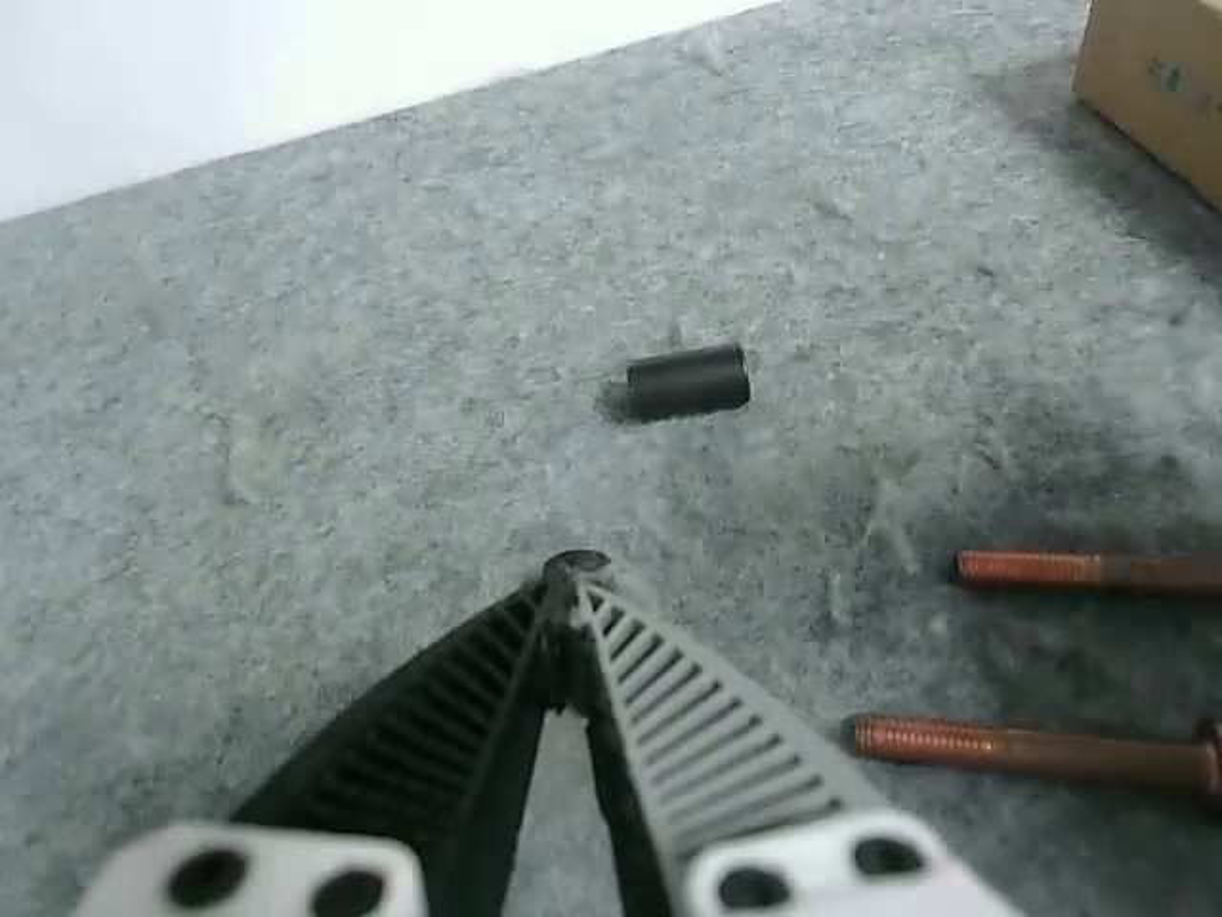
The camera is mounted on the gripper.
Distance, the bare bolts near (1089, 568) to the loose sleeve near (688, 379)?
11.0 cm

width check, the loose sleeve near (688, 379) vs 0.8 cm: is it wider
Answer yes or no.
yes

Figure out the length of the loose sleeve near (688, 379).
3.5 cm

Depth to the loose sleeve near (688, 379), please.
24.5 cm

